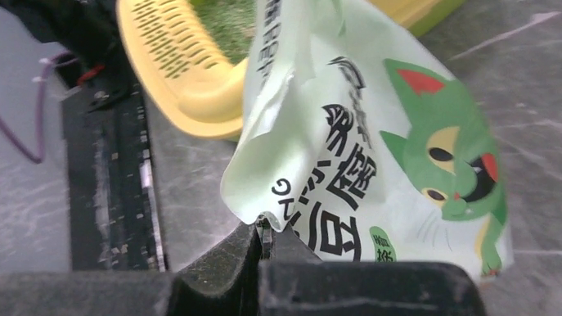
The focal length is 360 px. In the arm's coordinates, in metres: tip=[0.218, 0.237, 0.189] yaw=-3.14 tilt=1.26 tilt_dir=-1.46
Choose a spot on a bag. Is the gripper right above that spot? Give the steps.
Bag: at (363, 165)
Spot straight below the gripper: (268, 213)
Offset right in the picture ≈ 0.039 m
Offset up in the picture ≈ 0.023 m
Picture right, in the arm's axes = (cos(yaw), sin(yaw)) = (cos(-3.14), sin(-3.14)) = (-1.000, -0.002)
Picture up, in the arm's axes = (-sin(yaw), cos(yaw)) = (0.002, -1.000)
Move = offset right × picture right + offset up × picture up = 0.039 × (-1.000, -0.002) + 0.023 × (0.002, -1.000) = (-0.039, -0.023) m
Target = tip + move = (0.218, 0.237) + (-0.039, -0.023) = (0.179, 0.214) m
Length of the move = √((-0.039)² + (-0.023)²) = 0.045 m
Lined up (within 0.02 m)? 0.045 ≥ 0.02, so no
